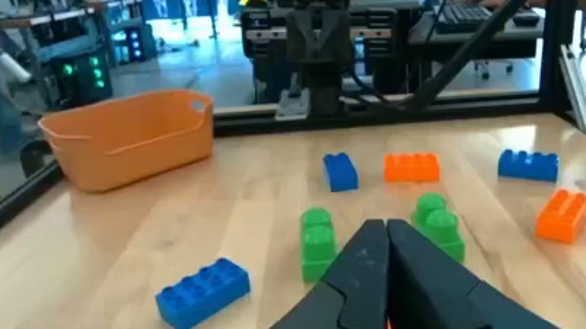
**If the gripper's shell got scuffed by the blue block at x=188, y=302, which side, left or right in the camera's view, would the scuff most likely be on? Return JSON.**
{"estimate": "left"}

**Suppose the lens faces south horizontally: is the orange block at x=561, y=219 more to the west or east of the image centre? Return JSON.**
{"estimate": "west"}

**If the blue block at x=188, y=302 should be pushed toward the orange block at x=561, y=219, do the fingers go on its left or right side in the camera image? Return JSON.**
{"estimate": "left"}

